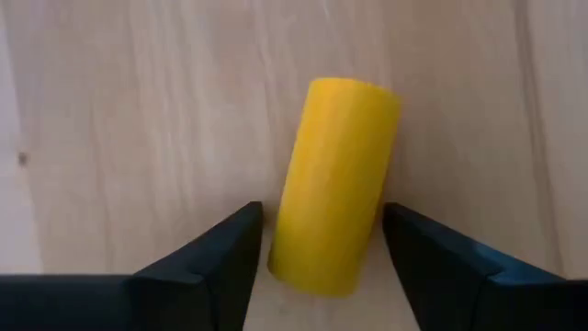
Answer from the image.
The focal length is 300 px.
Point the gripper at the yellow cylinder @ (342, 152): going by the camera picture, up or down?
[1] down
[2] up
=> 2
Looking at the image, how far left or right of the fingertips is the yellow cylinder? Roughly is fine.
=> right: 2 mm
